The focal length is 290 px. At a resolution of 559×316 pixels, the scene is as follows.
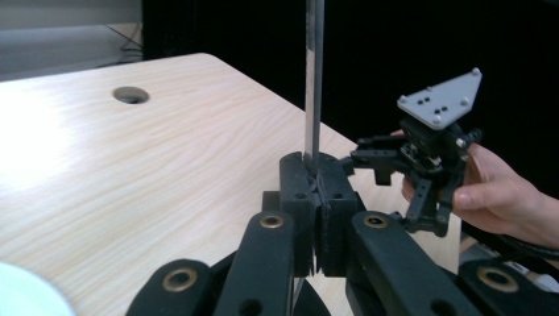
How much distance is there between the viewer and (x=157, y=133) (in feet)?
1.26

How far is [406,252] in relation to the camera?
0.198 feet

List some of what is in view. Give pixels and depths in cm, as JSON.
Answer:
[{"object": "ladle shaft", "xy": [313, 79], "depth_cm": 8.8}]

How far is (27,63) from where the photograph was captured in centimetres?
138.0

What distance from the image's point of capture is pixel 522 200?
0.26 m

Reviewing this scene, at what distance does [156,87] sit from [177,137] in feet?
0.42

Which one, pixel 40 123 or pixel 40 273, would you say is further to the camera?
pixel 40 123

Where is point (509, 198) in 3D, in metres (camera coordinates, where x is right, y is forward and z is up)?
(0.207, 0.255, -0.036)

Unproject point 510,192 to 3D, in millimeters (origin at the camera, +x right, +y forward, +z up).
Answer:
(208, 255, -31)

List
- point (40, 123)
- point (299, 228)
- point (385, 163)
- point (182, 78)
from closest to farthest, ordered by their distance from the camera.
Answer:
1. point (299, 228)
2. point (385, 163)
3. point (40, 123)
4. point (182, 78)

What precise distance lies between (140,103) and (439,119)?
0.39 metres

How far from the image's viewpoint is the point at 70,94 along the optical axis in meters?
0.38

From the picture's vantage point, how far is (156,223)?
0.29 m

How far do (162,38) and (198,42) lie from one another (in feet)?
0.57

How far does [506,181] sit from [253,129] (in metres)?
0.34

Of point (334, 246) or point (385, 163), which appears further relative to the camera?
point (385, 163)

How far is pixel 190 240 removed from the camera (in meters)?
0.28

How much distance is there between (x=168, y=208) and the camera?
304mm
